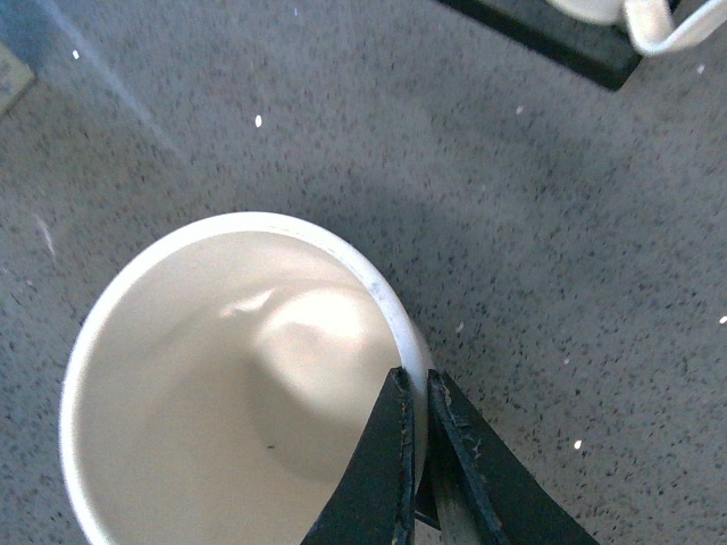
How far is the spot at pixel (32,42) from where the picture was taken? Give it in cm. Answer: About 27.1cm.
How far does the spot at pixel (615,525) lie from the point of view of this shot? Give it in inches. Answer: Looks like 7.4in.
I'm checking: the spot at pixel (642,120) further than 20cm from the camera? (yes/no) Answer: Yes.
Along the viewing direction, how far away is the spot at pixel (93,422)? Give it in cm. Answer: Approximately 11.2cm.
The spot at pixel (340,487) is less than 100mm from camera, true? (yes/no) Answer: Yes.
